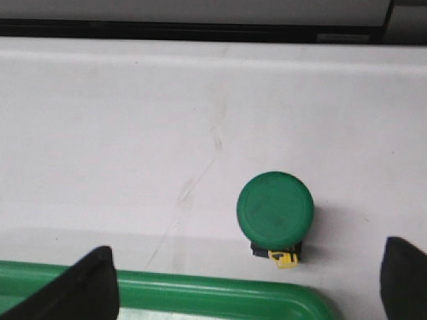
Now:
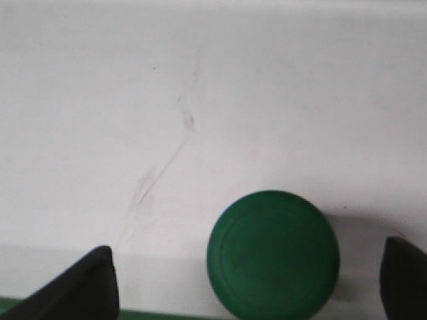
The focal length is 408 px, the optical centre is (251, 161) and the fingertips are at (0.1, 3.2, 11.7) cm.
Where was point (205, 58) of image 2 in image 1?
[230, 102]
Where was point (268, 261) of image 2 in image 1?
[272, 210]
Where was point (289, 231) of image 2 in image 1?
[284, 192]
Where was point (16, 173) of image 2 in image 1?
[96, 182]
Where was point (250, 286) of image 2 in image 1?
[262, 223]
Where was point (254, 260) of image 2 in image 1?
[264, 209]
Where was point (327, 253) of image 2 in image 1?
[307, 205]
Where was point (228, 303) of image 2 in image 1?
[248, 235]
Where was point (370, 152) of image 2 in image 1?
[343, 163]
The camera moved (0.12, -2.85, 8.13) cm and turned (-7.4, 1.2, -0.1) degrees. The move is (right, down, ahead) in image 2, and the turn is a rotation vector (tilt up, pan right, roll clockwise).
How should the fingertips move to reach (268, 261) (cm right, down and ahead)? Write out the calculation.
Match in image 1: (272, 210)
Lens distortion: small
Without the rotation = (272, 210) rotated by (7.4, -1.2, 0.1) degrees = (263, 157)
Parallax in y = 157 - 261 = -104 px
Pixels from centre = 157 - 161 = -4 px
Depth = (focal length * move down - pixels from centre * move ahead) / parallax = (408 * (-2.85) - (-4) * 8.13) / (-104) = (-1162.8 - (-32.52)) / (-104) = -1130.28 / (-104) = 10.9 cm
Right of the camera = (x - centre x) * depth / focal length = (268 - 251) * 10.9 / 408 = 0.5 cm
Down from the camera = (y - centre y) * depth / focal length = (261 - 161) * 10.9 / 408 = 2.7 cm
From the fingertips = (right, down, depth) - fingertips = (0.5, 2.7, 10.9) - (0.1, 3.2, 11.7) = (0.4, -0.5, -0.8) cm
Between the fingers? yes
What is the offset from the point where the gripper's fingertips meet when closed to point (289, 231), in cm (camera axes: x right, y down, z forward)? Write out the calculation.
Match in image 1: (284, 192)
Lens distortion: small
Without the rotation = (284, 192) rotated by (7.4, -1.2, 0.1) degrees = (275, 139)
Parallax in y = 139 - 231 = -92 px
Pixels from centre = 139 - 161 = -22 px
Depth = (focal length * move down - pixels from centre * move ahead) / parallax = (408 * (-2.85) - (-22) * 8.13) / (-92) = (-1162.8 - (-178.86)) / (-92) = -983.94 / (-92) = 10.7 cm
Right of the camera = (x - centre x) * depth / focal length = (289 - 251) * 10.7 / 408 = 1.0 cm
Down from the camera = (y - centre y) * depth / focal length = (231 - 161) * 10.7 / 408 = 1.8 cm
From the fingertips = (right, down, depth) - fingertips = (1.0, 1.8, 10.7) - (0.1, 3.2, 11.7) = (0.9, -1.4, -1.0) cm
Between the fingers? maybe
